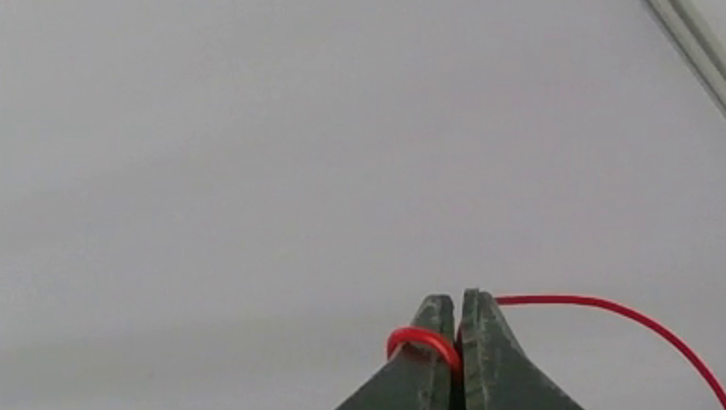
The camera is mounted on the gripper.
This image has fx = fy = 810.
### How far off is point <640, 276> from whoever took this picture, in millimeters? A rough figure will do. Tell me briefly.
Approximately 813 millimetres.

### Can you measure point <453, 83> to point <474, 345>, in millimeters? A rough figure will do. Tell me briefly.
Estimated: 654 millimetres.

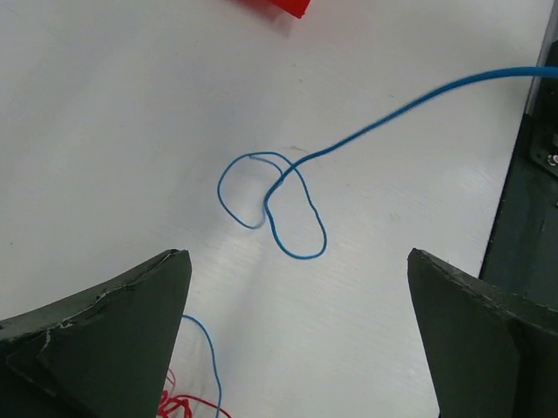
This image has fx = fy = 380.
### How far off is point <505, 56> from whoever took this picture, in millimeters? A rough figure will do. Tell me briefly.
Approximately 454 millimetres.

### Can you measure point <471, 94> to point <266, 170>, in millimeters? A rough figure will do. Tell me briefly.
Estimated: 269 millimetres.

